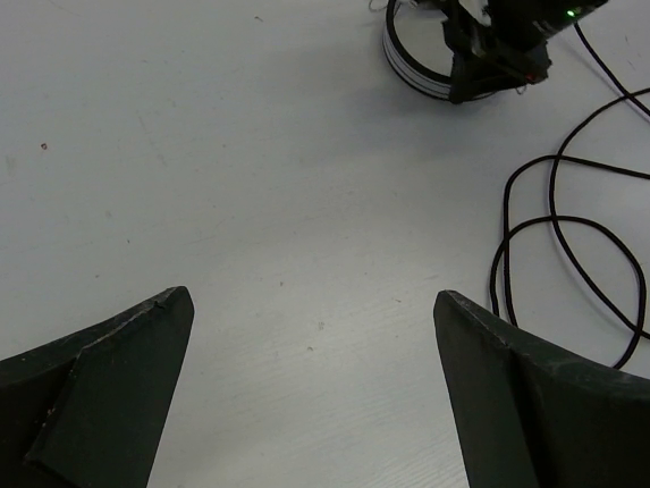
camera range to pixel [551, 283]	38 cm
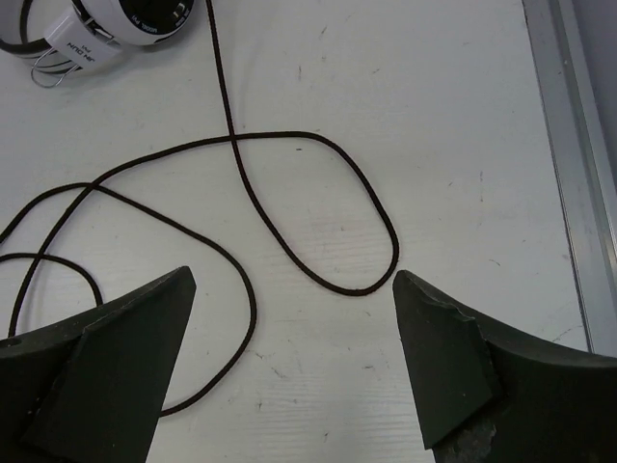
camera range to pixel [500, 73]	30 cm
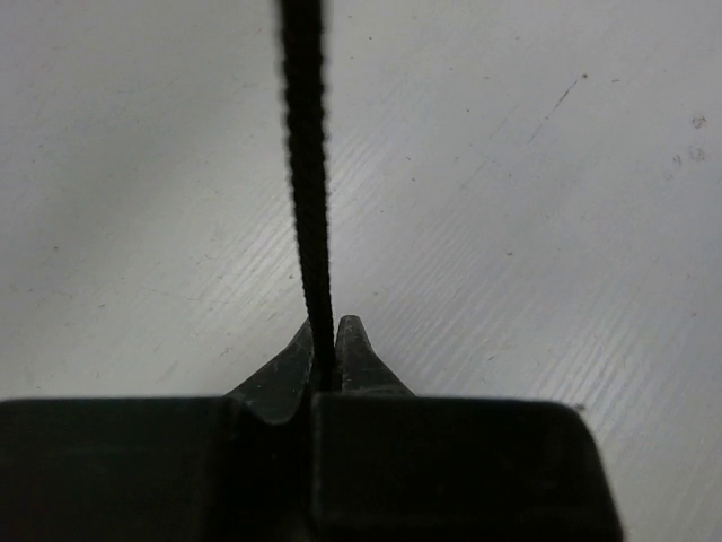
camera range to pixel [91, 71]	23 cm
